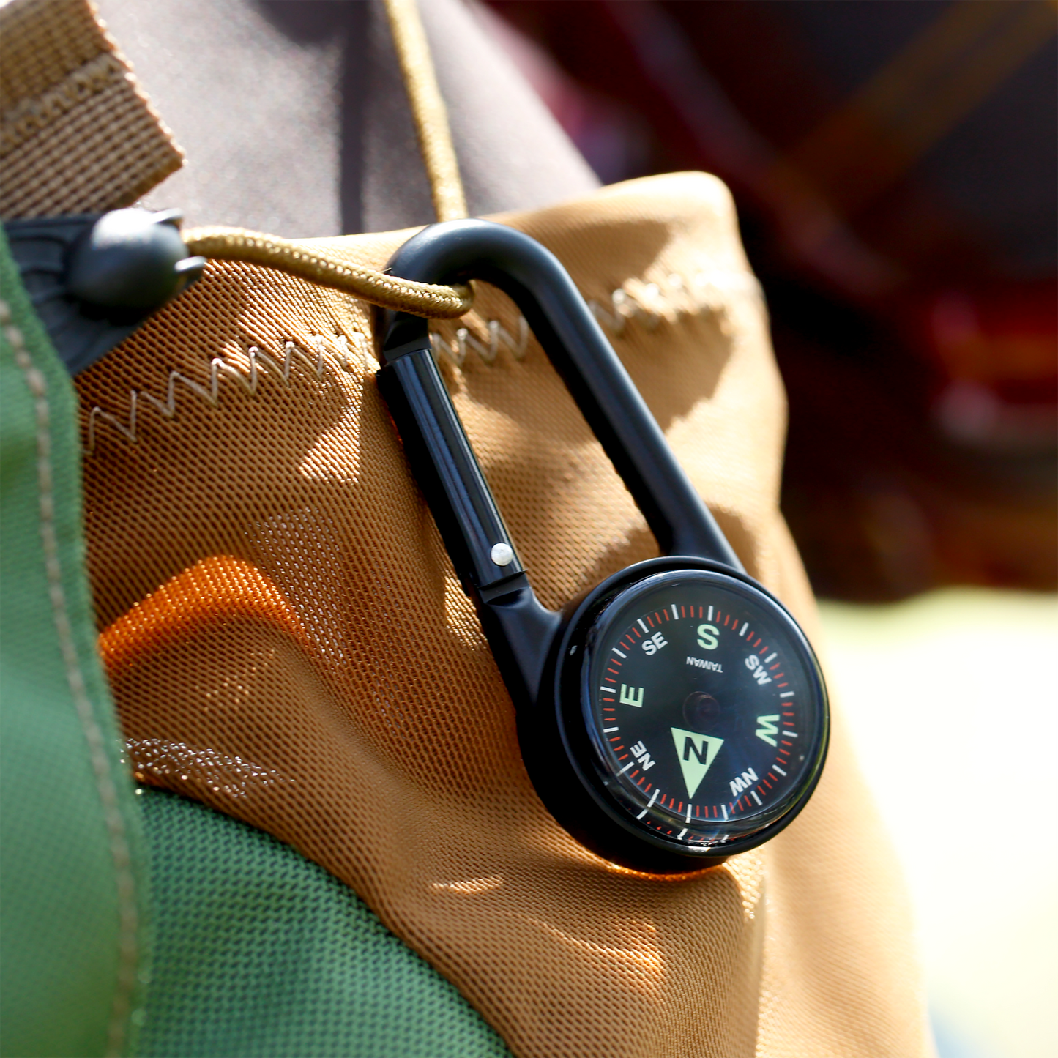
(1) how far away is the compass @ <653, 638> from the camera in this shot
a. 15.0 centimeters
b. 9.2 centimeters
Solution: a
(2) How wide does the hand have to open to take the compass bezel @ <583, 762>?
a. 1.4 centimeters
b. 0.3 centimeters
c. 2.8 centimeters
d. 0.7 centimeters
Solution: c
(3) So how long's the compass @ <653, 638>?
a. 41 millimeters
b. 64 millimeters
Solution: b
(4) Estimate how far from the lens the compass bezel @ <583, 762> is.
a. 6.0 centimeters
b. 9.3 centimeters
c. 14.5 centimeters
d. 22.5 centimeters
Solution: c
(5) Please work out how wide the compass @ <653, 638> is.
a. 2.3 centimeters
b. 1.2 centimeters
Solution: a
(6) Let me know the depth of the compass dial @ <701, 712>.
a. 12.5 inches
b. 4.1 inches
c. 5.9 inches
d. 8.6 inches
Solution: c
